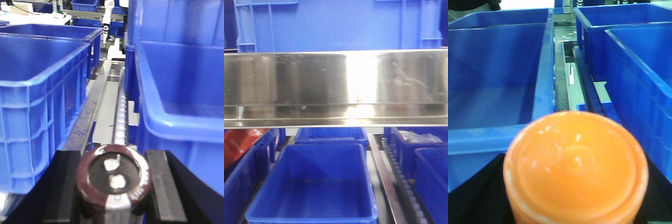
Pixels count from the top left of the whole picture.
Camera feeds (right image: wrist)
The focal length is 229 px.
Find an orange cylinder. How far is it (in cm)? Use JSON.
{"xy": [575, 161], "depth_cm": 8.0}
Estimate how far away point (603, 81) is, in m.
0.673
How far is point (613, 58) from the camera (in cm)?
53.3
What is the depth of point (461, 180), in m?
0.222
